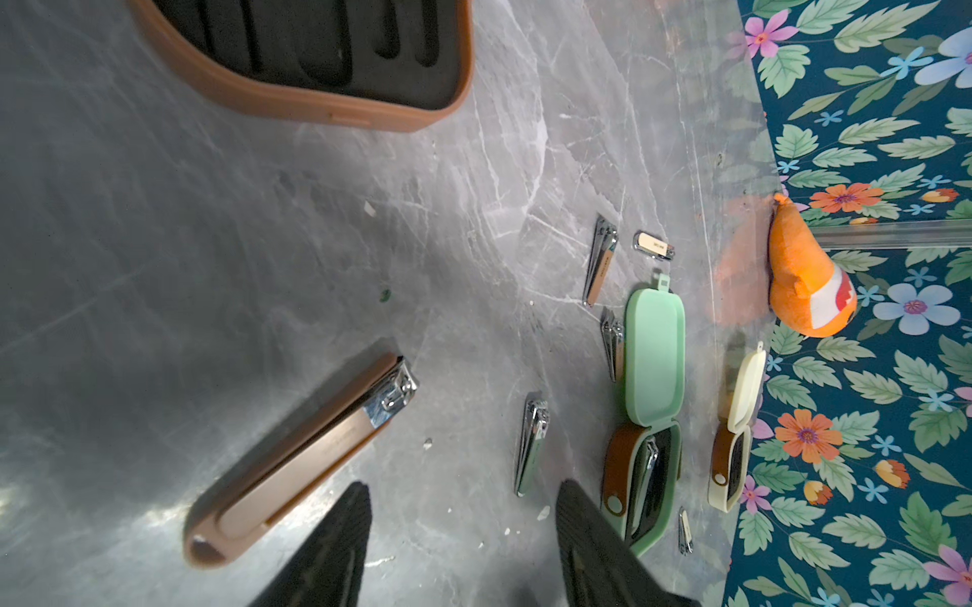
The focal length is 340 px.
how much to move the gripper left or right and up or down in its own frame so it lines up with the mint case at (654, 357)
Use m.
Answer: 0.164 m to the right and 0.086 m down.
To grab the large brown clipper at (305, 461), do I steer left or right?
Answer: Left.
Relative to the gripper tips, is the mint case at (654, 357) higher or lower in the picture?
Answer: Higher.
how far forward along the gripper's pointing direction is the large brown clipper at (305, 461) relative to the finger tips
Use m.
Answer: 0.021 m.
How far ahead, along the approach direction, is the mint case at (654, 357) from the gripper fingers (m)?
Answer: 0.186 m.
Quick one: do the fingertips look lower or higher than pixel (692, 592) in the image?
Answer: Higher.
